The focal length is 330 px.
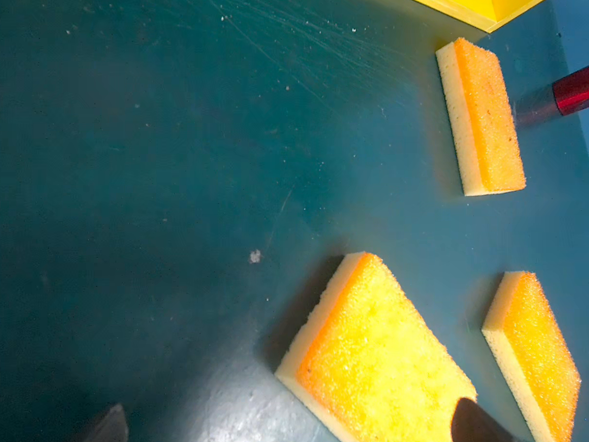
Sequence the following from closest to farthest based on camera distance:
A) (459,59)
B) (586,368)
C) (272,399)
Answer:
(272,399)
(459,59)
(586,368)

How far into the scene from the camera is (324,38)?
191 mm

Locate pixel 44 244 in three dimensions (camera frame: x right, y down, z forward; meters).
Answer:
(-0.078, 0.007, 0.100)

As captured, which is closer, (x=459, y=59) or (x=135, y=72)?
(x=135, y=72)

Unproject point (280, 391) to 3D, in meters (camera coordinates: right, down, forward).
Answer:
(-0.006, 0.069, 0.140)

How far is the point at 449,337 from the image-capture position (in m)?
0.219

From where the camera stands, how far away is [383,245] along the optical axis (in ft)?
0.636

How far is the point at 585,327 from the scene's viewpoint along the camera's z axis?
0.380 meters

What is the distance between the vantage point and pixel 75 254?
0.104m

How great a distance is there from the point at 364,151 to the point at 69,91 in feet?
0.484

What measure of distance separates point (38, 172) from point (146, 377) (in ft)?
0.235

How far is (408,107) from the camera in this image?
0.232m

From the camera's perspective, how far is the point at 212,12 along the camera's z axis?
5.85 inches

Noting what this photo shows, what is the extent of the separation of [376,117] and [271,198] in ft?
0.325

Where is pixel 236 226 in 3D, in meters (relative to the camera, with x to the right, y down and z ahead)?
(-0.025, 0.003, 0.140)

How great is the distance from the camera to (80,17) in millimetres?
116

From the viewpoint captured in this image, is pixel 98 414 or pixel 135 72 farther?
pixel 135 72

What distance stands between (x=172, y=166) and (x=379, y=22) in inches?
7.18

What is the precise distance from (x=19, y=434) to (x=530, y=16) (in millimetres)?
610

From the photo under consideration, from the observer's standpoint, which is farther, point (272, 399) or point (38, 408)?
point (272, 399)

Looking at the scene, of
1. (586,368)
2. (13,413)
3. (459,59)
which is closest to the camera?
(13,413)

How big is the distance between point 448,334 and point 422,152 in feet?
0.385

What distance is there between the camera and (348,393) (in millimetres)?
136
